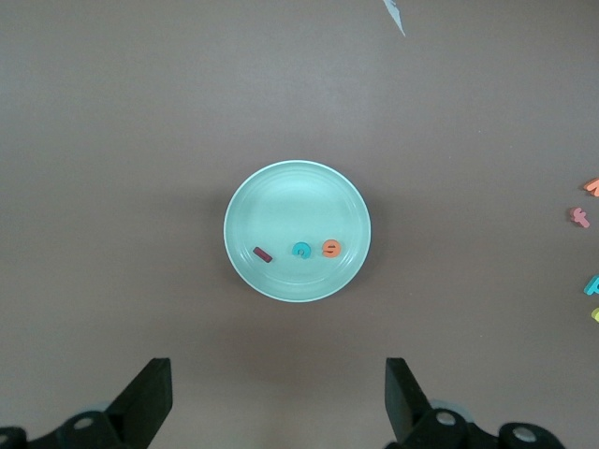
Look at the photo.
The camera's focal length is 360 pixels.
Query: In the end effector frame, what up/down move lines me up with the green plate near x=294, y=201?
Result: Target offset 0.070 metres up.
Query: From where this photo was taken, how far away is the green plate?
Result: The depth is 0.498 metres.
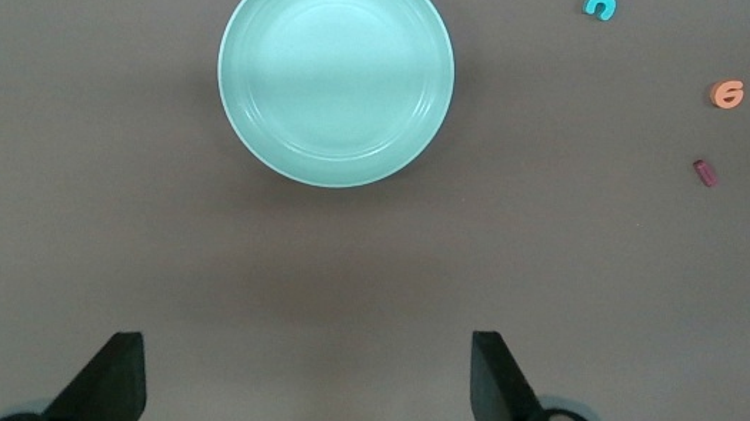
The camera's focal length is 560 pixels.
Query: In the end effector frame, what up/down move lines me up with the green plate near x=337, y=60?
Result: Target offset 0.098 metres up.
Query: From where this photo was taken, how far away is the green plate?
Result: The depth is 0.481 metres.
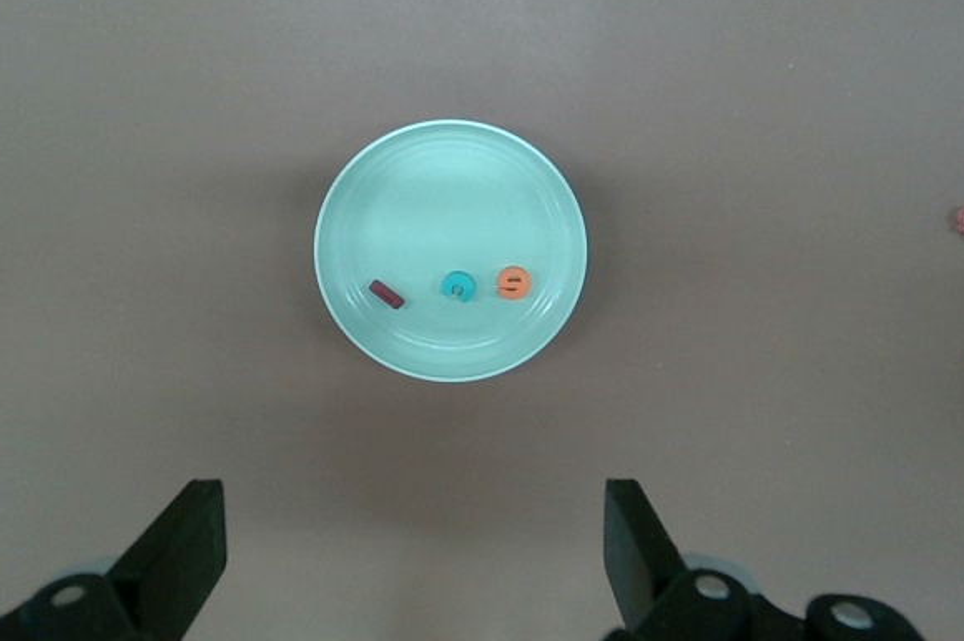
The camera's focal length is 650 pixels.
Query: In the end effector frame, what up/down move lines me up with the green plate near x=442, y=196?
Result: Target offset 0.074 metres up.
Query: From where this photo was taken, how far away is the green plate?
Result: The depth is 0.476 metres.
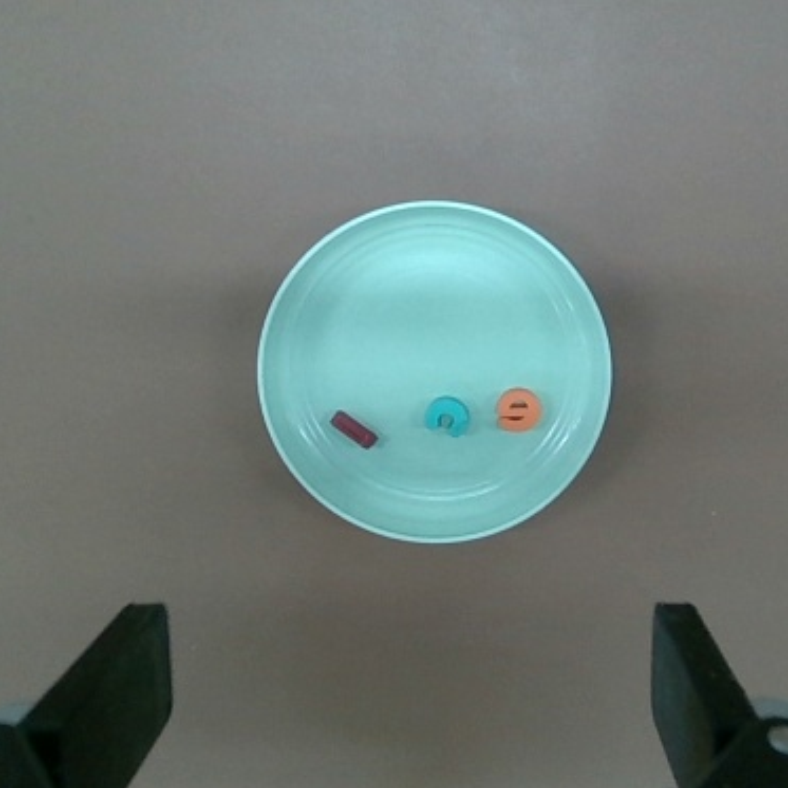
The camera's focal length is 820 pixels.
Query: In the end effector frame, what up/down move lines me up with the green plate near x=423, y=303?
Result: Target offset 0.040 metres up.
Query: From where this photo was taken, how far away is the green plate?
Result: The depth is 0.470 metres.
